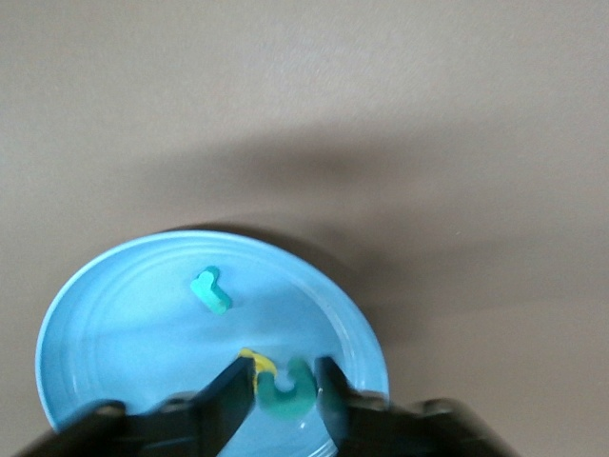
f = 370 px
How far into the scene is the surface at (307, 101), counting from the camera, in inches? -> Around 7.2 in
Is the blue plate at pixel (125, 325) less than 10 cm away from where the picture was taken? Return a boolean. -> False
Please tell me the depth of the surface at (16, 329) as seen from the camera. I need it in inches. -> Around 8.9 in
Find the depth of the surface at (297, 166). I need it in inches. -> Around 7.6 in
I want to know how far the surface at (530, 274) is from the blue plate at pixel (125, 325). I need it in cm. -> Around 23.5 cm
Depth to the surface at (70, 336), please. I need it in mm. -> Around 209 mm
